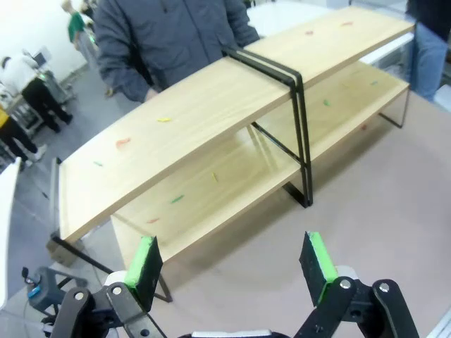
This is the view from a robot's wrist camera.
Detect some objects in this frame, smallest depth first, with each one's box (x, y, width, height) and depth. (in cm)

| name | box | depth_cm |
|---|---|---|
| wooden shelf | [59, 8, 354, 234] | 37.5 |
| wooden shelf | [111, 62, 296, 204] | 51.1 |

